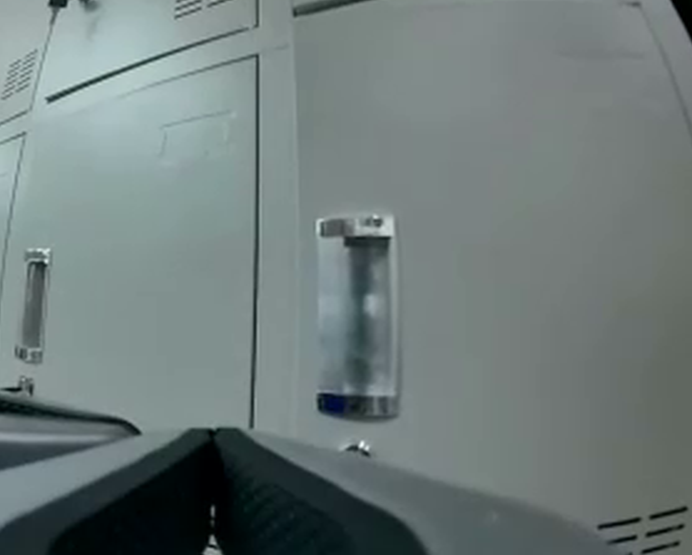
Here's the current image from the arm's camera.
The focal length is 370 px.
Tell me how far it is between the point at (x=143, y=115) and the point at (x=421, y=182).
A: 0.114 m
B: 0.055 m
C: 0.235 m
C: 0.235 m

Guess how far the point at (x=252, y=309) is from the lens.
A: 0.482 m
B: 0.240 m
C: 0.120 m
B: 0.240 m

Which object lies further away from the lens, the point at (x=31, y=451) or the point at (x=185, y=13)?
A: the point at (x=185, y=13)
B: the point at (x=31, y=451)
A: the point at (x=185, y=13)

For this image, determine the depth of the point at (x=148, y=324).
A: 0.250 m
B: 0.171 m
A: 0.250 m

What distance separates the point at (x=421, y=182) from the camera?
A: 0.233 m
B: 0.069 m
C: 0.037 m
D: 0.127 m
A: 0.233 m

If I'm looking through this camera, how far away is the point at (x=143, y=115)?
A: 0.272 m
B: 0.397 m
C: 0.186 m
A: 0.272 m

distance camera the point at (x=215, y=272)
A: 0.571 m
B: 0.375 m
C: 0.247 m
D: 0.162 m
C: 0.247 m

